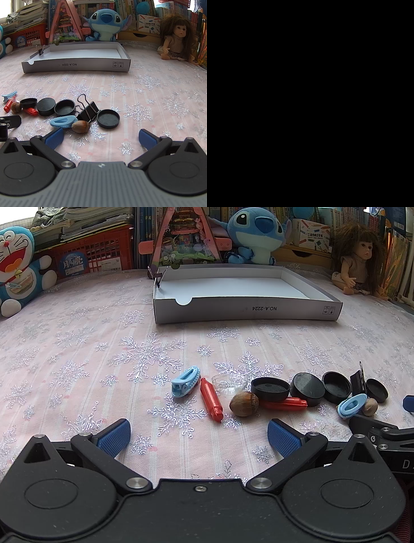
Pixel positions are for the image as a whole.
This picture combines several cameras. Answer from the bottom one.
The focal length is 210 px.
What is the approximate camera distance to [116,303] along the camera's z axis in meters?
0.326

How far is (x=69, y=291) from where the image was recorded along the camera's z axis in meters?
0.411

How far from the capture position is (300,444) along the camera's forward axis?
0.316ft

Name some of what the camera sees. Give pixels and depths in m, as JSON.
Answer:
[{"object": "pink snowflake-print cloth", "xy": [60, 351], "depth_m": 0.224}]

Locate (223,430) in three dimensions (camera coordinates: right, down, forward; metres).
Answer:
(0.013, 0.042, 0.154)

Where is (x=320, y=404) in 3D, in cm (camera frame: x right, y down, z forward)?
(10.4, 2.7, 17.3)

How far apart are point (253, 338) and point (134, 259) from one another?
1.522 feet

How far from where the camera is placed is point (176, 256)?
44.1cm

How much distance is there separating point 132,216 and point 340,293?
0.593 m

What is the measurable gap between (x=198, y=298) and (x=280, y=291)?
0.230m

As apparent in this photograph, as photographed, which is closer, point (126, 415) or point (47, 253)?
point (126, 415)

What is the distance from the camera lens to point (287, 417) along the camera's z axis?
0.535 ft

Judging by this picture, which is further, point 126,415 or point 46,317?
point 46,317

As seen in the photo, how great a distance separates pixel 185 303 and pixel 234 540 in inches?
9.99

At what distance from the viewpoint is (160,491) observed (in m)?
0.056

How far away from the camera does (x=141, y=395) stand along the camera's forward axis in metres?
0.179

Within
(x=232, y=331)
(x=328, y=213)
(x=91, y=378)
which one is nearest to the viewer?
(x=91, y=378)

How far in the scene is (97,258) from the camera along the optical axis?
0.476 metres
